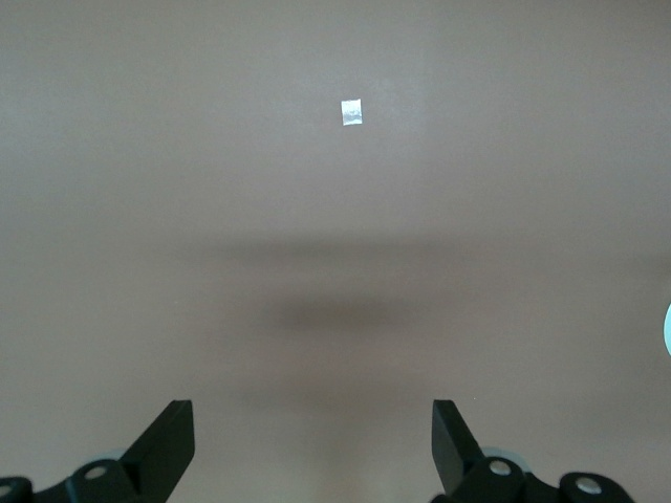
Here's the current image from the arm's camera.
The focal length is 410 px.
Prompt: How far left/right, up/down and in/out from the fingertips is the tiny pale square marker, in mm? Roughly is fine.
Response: 27 mm right, 220 mm up, 363 mm forward

